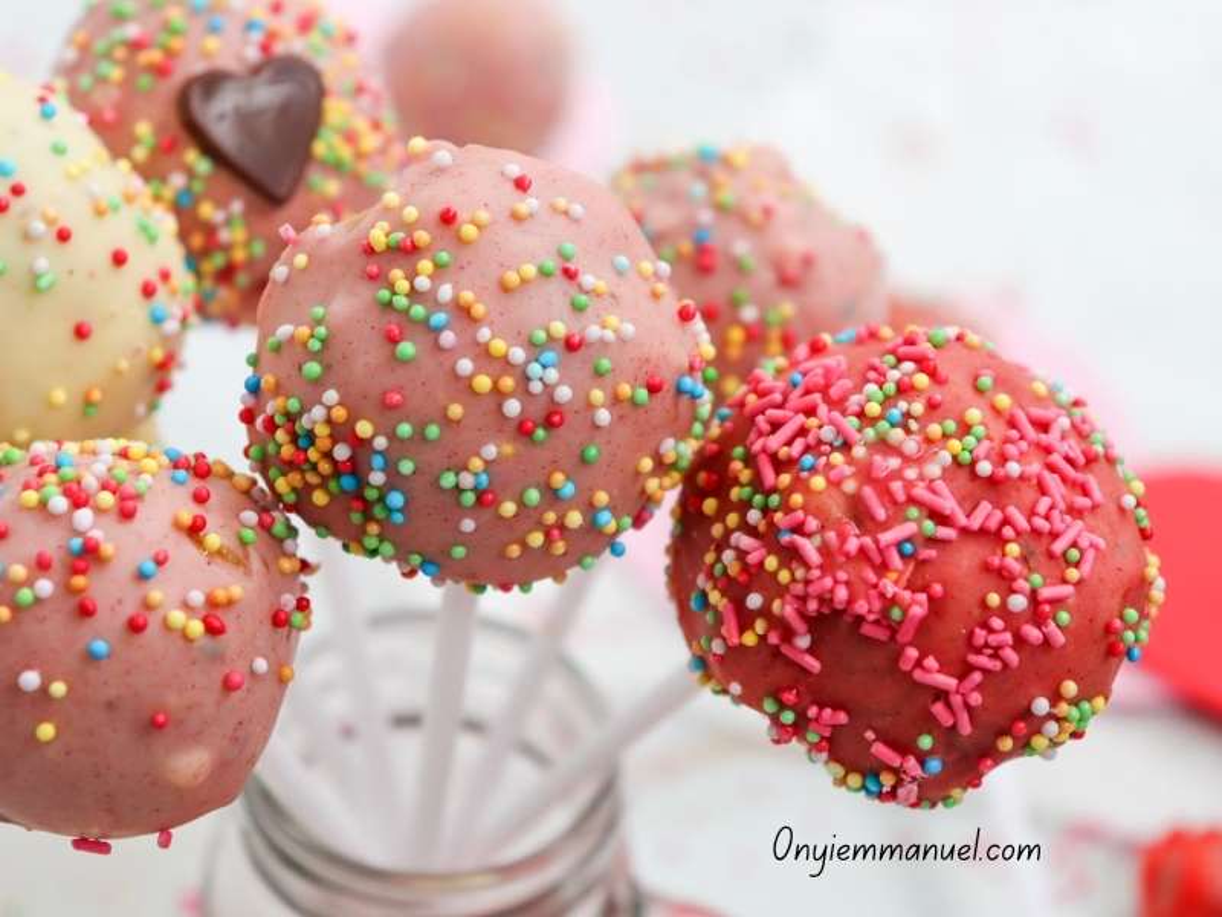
closer one (the chocolate heart, the pink sprinkle cake pop near (914, 561)) - the pink sprinkle cake pop
depth to the lollipop stick near (517, 712) - 21cm
measured depth of the surface at (202, 650) - 16cm
